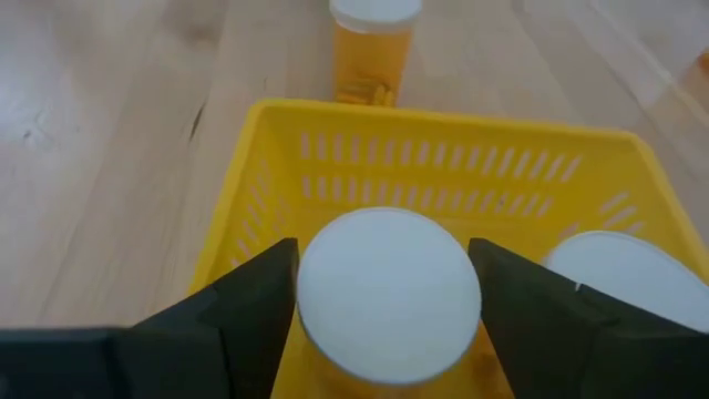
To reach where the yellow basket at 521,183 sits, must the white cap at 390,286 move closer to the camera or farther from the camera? Farther
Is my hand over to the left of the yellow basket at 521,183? Yes
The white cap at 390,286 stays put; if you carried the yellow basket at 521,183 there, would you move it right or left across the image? Left
